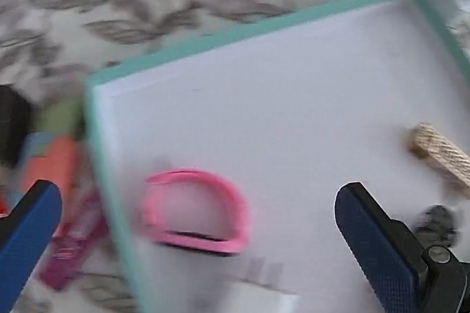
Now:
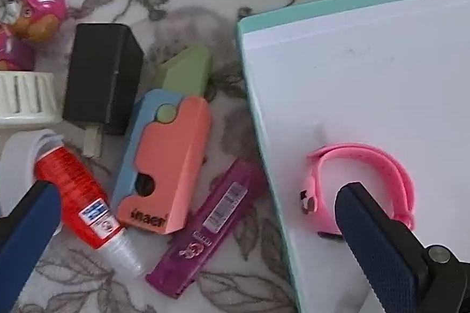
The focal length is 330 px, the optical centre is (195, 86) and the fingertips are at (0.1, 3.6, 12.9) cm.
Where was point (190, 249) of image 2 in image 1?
[67, 253]
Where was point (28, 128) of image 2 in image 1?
out of view
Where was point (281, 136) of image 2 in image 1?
[131, 166]
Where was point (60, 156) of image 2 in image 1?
out of view
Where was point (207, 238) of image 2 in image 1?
[80, 245]
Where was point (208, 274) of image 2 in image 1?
[82, 274]
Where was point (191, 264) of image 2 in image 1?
[68, 265]
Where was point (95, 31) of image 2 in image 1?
out of view
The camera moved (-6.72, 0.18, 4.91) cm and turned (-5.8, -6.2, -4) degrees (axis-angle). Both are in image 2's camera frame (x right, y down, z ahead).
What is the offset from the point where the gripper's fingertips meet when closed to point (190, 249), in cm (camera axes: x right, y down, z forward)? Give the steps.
In image 1: (67, 253)
Lens distortion: too large to triangulate
Estimated depth ≈ 14.7 cm
Right of the camera ≈ -0.3 cm
Down from the camera ≈ 8.0 cm
From the fingertips = (right, down, depth) - fingertips = (-0.3, 8.0, 14.7) - (0.1, 3.6, 12.9) = (-0.4, 4.4, 1.8) cm
Would closing now pinch that exact spot? no
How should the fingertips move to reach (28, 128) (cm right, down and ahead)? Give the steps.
In image 1: out of view, so can't triangulate
Estimated depth ≈ 16.1 cm
Right of the camera ≈ -9.1 cm
Down from the camera ≈ 2.3 cm
From the fingertips = (right, down, depth) - fingertips = (-9.1, 2.3, 16.1) - (0.1, 3.6, 12.9) = (-9.2, -1.3, 3.2) cm
Would closing now pinch that exact spot? no
